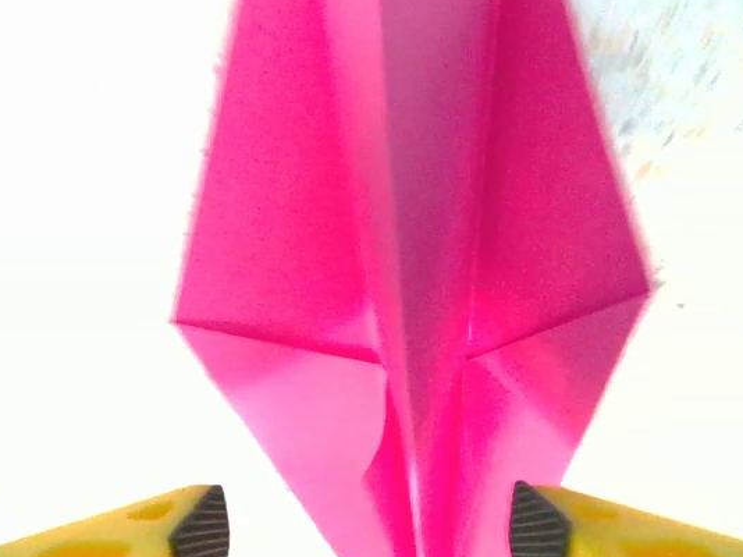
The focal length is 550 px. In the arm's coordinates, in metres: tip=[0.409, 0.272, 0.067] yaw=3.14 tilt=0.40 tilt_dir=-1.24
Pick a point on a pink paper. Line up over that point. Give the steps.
Pink paper: at (413, 288)
Where the gripper would land: (397, 421)
Gap right in the picture ≈ 0.006 m
Gap up in the picture ≈ 0.037 m
Picture right, in the arm's axes = (cos(yaw), sin(yaw)) = (cos(3.14), sin(3.14)) = (-1.000, 0.002)
Picture up, in the arm's axes = (-sin(yaw), cos(yaw)) = (-0.002, -1.000)
Move = gap right · picture right + gap up · picture up = 0.006 · (-1.000, 0.002) + 0.037 · (-0.002, -1.000) = (-0.006, -0.037) m
Target = tip + move = (0.409, 0.272) + (-0.006, -0.037) = (0.403, 0.235) m
Length of the move = √((-0.006)² + (-0.037)²) = 0.037 m
Lined up already (within 0.02 m)? 0.037 ≥ 0.02, so no
